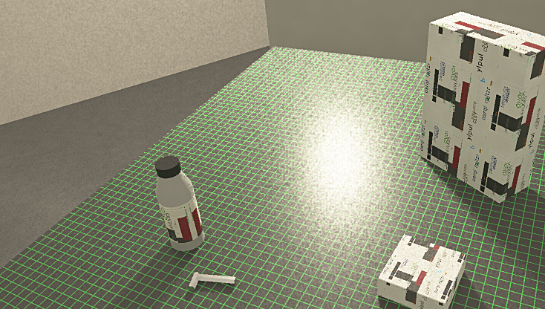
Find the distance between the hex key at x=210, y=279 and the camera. Roughly 61.1 cm.
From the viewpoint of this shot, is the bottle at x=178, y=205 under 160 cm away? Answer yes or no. Yes.
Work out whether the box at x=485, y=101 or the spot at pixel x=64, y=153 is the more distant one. The spot at pixel x=64, y=153.
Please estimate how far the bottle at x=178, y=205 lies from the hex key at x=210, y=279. Roughly 10.0 cm.
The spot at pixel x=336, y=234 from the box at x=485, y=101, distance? Roughly 25.8 cm.
